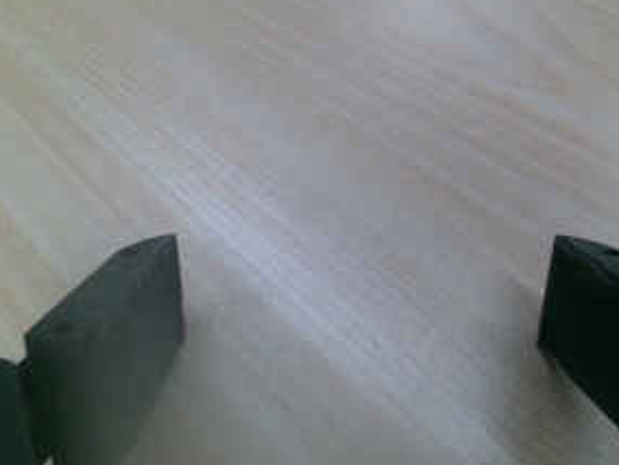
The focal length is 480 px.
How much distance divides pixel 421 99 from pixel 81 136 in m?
0.10

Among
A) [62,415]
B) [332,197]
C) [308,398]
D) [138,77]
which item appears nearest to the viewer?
[62,415]

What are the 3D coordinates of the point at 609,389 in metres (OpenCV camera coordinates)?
(0.047, 0.025, 0.073)

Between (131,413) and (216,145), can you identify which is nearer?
(131,413)

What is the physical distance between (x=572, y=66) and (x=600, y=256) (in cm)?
9.0

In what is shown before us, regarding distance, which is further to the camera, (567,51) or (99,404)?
(567,51)

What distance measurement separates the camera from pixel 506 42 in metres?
0.15

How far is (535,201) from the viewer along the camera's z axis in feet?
0.39

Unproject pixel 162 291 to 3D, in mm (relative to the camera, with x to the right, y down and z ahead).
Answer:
(-26, 10, 83)

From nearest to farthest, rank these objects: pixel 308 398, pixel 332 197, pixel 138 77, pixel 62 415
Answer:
pixel 62 415, pixel 308 398, pixel 332 197, pixel 138 77

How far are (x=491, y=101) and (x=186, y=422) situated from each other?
0.12 metres

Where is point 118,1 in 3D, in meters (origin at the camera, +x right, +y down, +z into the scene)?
(-0.065, -0.078, 0.161)

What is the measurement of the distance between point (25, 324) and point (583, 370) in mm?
113

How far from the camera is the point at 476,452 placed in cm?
9.1

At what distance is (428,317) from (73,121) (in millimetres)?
111

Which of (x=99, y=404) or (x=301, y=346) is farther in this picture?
(x=301, y=346)

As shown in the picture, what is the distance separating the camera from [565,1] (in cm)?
15.7

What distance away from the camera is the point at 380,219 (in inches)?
4.61

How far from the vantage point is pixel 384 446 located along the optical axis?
9.2cm

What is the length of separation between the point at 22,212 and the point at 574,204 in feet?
0.46

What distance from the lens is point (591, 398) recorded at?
0.08 m

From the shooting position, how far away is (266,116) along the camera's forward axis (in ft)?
0.44

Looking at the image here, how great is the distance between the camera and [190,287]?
0.11 m
